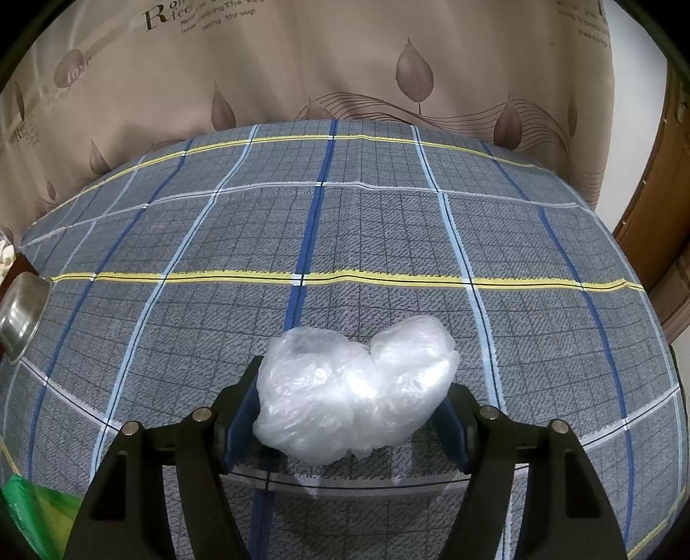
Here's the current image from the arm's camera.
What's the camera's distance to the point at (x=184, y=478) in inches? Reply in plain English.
Maybe 1.8 inches.
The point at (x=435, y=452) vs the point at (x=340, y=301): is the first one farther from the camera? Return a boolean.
False
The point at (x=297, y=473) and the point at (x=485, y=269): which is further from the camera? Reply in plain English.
The point at (x=485, y=269) sits farther back.
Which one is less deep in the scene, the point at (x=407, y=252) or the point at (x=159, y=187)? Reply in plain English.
I'd say the point at (x=407, y=252).
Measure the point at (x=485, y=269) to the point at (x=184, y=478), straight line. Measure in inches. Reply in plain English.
Around 7.3 inches, point to point.
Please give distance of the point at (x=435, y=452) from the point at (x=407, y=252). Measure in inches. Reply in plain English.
I get 4.7 inches.
